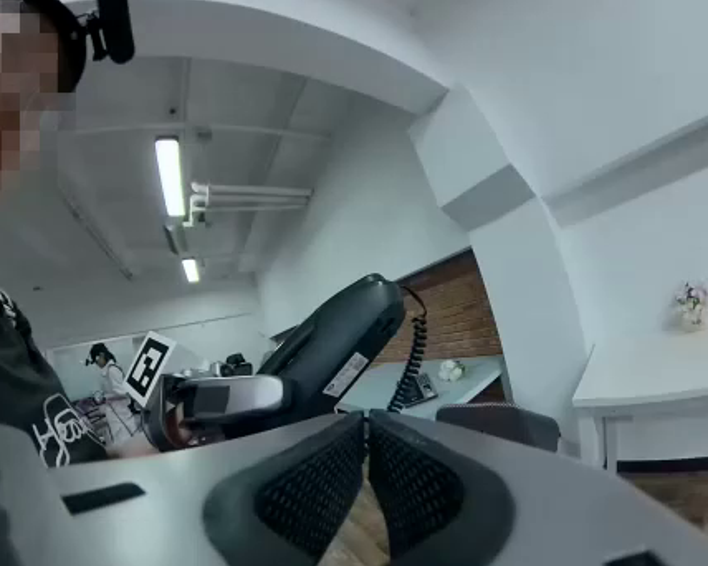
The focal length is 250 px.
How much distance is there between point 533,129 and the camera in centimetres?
86.0

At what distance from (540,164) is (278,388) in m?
1.262

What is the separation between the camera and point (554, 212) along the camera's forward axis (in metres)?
0.959

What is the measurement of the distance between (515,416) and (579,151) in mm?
1036

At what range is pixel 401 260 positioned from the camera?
5.724 feet

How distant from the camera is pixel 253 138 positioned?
7.320 feet

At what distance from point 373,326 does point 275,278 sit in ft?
13.713

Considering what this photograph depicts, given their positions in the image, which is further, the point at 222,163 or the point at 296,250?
the point at 296,250

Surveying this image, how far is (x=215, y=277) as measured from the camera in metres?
4.789

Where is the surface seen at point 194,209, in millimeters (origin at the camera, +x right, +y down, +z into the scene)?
(-1692, -774, 2372)

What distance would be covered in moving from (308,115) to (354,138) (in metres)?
0.504

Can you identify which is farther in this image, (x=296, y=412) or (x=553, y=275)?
(x=553, y=275)

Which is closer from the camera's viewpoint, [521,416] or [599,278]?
[521,416]

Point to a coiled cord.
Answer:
[420,341]

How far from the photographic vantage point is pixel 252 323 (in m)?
4.924

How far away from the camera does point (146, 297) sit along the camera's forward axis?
3995 millimetres

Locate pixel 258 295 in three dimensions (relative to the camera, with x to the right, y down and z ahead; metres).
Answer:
(-2.011, 0.261, 5.141)

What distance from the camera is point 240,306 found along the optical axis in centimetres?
489.8
